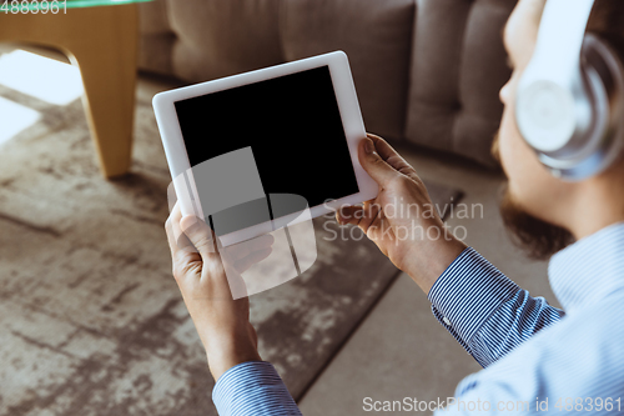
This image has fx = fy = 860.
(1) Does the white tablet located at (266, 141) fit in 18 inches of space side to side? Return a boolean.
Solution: true
